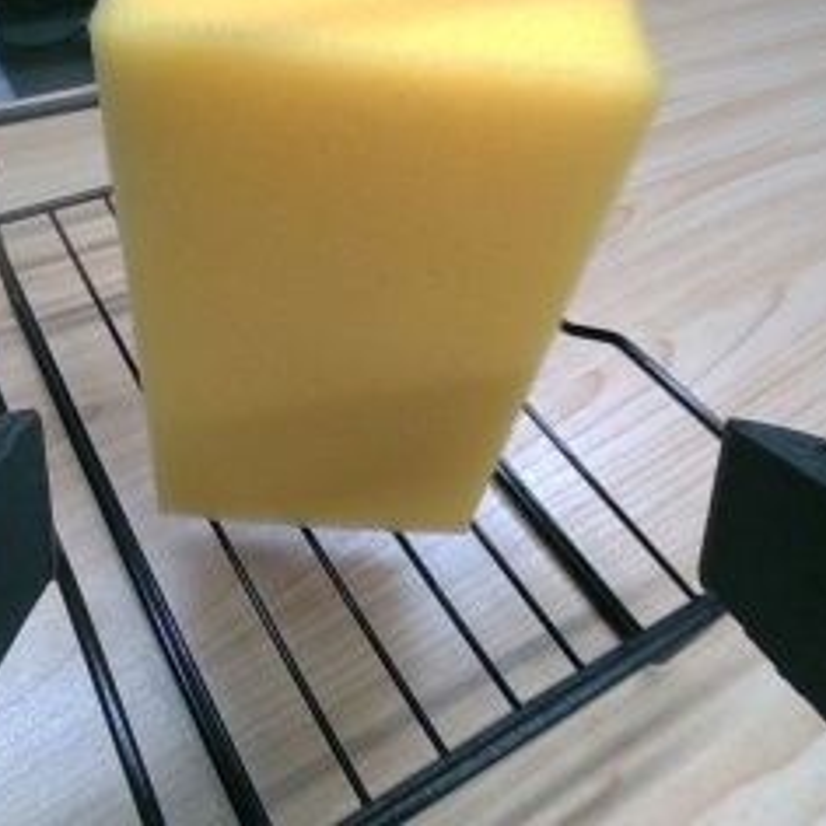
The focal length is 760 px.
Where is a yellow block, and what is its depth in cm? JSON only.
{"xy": [376, 134], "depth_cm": 9.5}
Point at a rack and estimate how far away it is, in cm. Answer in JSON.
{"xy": [484, 624], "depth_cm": 19.7}
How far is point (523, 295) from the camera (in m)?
0.114
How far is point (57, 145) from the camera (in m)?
0.310
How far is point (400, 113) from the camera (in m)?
0.093
